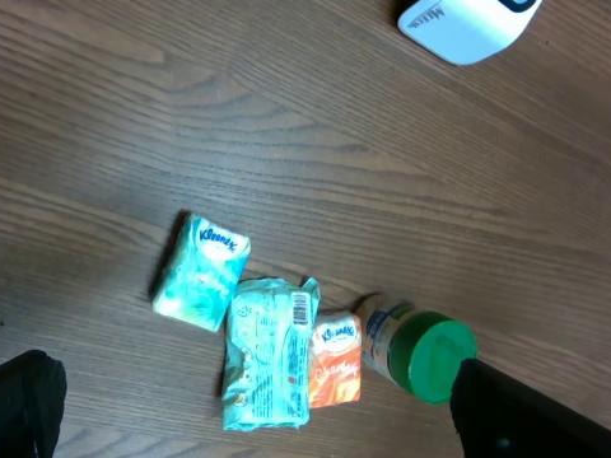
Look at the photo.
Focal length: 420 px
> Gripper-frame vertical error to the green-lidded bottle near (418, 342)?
The gripper's vertical error to the green-lidded bottle near (418, 342), expressed in its own frame, is 135mm down.
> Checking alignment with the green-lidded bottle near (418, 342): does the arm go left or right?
Going by the photo, right.
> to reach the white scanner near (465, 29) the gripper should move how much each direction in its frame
Travel 172mm to the right, 71mm up and 301mm forward.
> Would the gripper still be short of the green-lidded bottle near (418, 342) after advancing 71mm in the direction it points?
Yes
